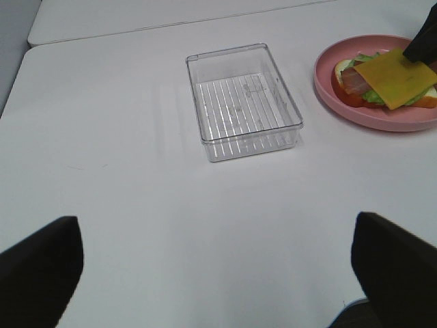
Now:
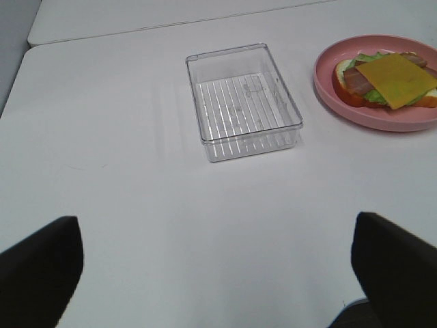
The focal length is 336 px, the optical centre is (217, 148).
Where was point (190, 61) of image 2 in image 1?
[190, 61]
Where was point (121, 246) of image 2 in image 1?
[121, 246]
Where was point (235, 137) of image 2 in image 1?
[235, 137]
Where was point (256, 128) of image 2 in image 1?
[256, 128]
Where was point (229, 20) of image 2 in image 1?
[228, 20]
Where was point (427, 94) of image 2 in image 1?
[426, 94]
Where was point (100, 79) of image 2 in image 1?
[100, 79]
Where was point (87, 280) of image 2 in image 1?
[87, 280]
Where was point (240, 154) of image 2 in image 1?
[240, 154]
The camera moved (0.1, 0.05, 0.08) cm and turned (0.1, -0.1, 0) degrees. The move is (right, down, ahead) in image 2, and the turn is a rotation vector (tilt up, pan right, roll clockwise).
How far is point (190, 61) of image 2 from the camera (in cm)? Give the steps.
Same point in image 1: (190, 61)
Lens distortion: small
With the camera's turn undone = (190, 61) rotated by (-0.1, 0.1, 0) degrees = (191, 62)
Shift in x = 191 − 190 = 1 px, too small to triangulate
Depth ≈ 53.9 cm
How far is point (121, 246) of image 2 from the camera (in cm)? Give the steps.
Same point in image 1: (121, 246)
Lens distortion: small
With the camera's turn undone = (121, 246) rotated by (-0.1, 0.1, 0) degrees = (122, 247)
Shift in x = 122 − 121 = 1 px, too small to triangulate
Depth ≈ 39.0 cm
